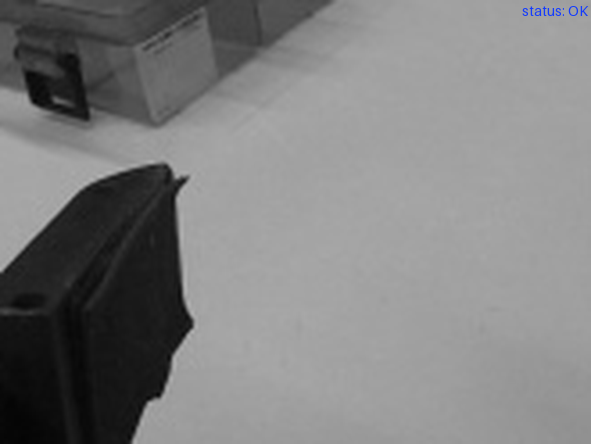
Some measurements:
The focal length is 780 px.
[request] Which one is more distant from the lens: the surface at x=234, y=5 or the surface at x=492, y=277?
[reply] surface at x=234, y=5
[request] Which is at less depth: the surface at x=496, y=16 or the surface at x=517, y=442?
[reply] surface at x=517, y=442
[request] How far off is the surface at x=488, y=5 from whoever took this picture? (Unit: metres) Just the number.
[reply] 0.319
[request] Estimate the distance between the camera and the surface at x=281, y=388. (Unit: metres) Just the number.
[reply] 0.176
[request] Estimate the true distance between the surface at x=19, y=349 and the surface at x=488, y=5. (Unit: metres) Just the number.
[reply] 0.289
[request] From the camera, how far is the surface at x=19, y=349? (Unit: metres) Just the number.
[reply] 0.070
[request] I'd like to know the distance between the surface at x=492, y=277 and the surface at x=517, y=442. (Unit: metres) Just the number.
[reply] 0.049
